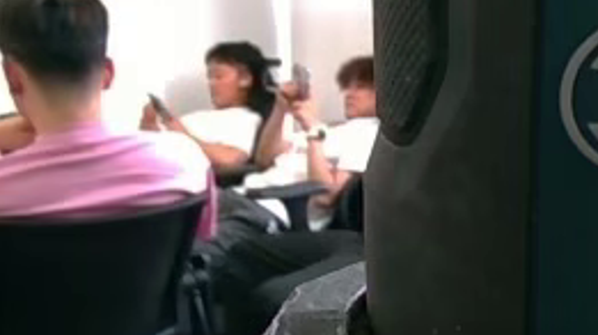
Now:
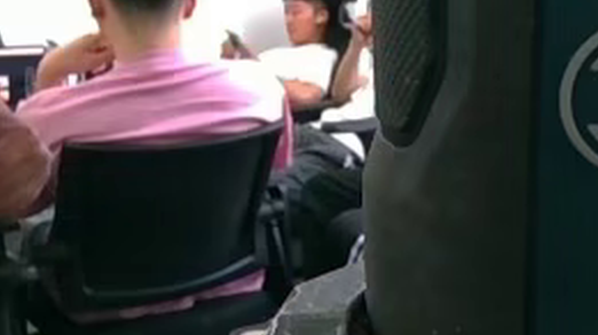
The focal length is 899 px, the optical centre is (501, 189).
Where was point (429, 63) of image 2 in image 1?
on the gripper
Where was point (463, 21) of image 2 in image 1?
on the gripper
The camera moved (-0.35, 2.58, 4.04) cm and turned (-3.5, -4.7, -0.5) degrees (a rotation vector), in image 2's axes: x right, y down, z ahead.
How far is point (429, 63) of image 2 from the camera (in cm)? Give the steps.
In image 1: it moves with the camera, so can't triangulate
Depth ≈ 6.5 cm
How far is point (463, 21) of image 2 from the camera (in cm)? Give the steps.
In image 1: it moves with the camera, so can't triangulate
Depth ≈ 6.3 cm
